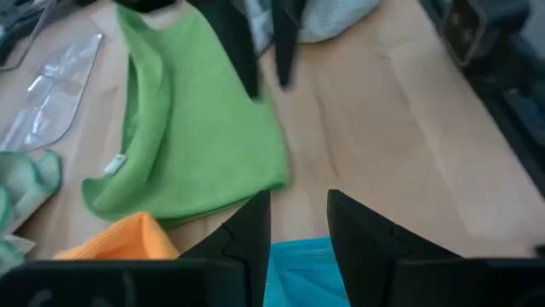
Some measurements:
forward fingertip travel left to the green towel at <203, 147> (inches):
6.1
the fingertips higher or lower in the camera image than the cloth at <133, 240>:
higher
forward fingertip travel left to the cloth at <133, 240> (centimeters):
7.2
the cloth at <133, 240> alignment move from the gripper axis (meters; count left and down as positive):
0.115, 0.072
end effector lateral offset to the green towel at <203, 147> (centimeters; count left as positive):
7.9
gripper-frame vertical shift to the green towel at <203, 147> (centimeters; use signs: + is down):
2.7
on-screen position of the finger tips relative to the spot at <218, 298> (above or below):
above
